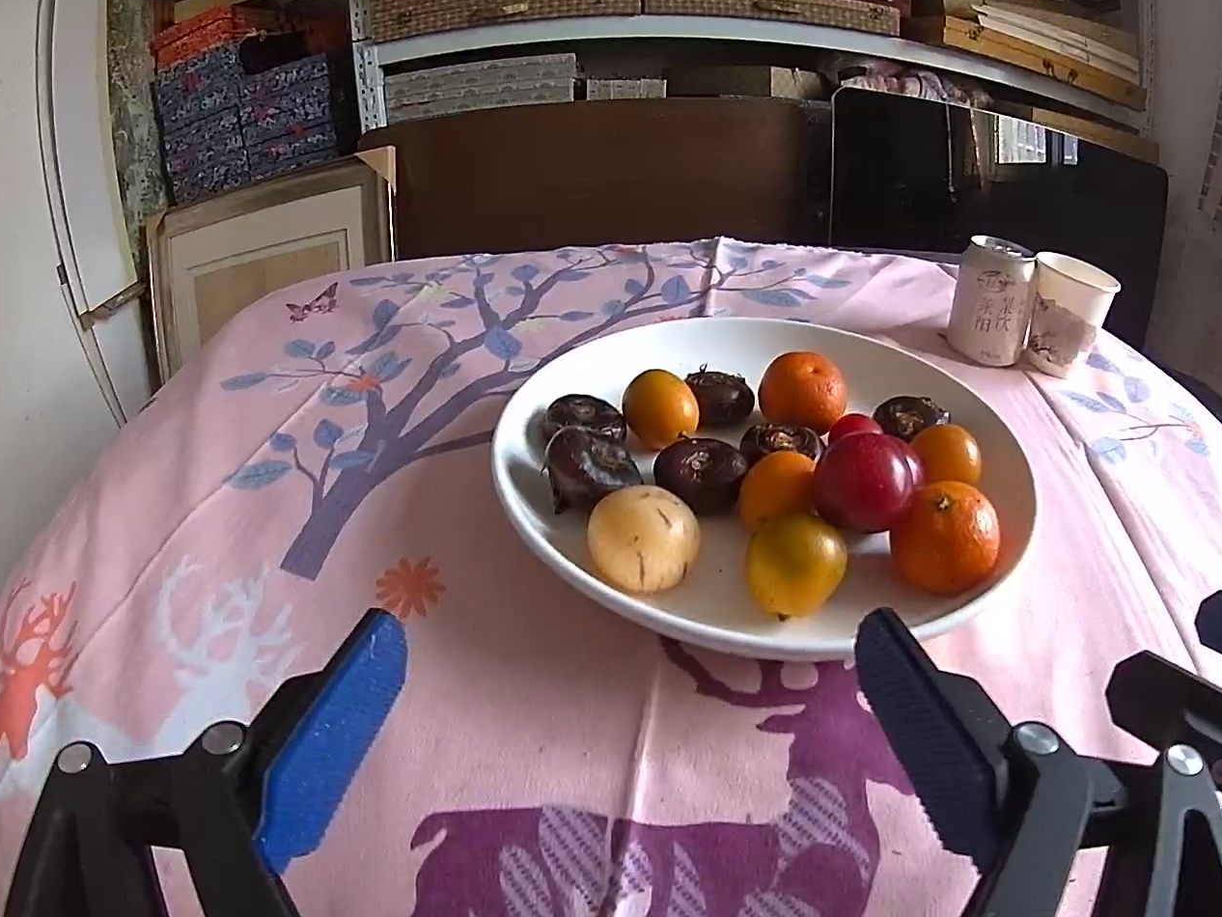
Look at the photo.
Operator: right or left: where does the pale yellow fruit @ (645, 533) have to go to get to the white plate @ (891, 372)?
Robot: right
Operator: Toward which side of the image, left or right, must the paper cup move to be horizontally centred?
Robot: left
Operator: Moving the white plate @ (891, 372) toward the pale yellow fruit @ (645, 533): up or down, as seen in the picture?
Robot: down
Operator: Seen from the camera, does the pale yellow fruit @ (645, 533) appear farther or closer than the white plate @ (891, 372)?
Robot: closer
Operator: Judging by the image, which way, down or up, should the pale yellow fruit @ (645, 533) go to reach the paper cup?
Robot: up
Operator: Is the pale yellow fruit @ (645, 533) narrow enough to fit between the fingers when they open to 30 mm? True or false?
Robot: false
Operator: Toward the pale yellow fruit @ (645, 533): does the paper cup go closer to the camera or farther from the camera?
Robot: closer
